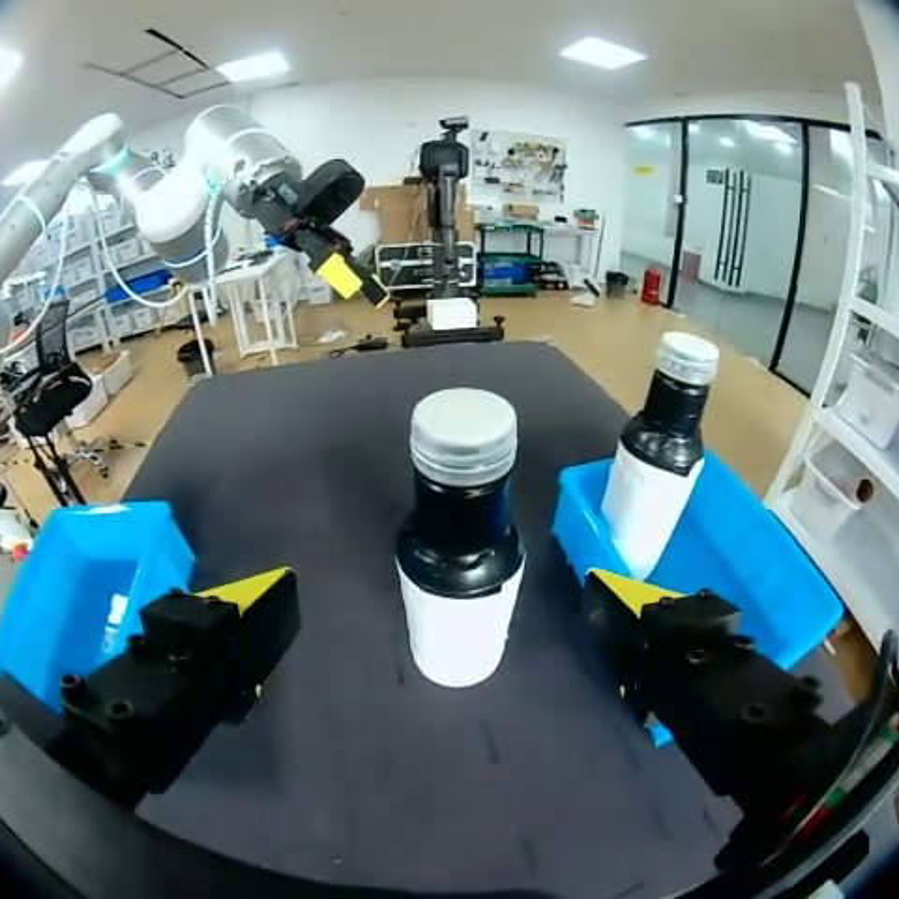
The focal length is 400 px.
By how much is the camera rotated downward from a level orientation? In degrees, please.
36

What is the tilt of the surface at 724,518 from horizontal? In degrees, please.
86

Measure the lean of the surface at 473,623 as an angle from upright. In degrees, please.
3

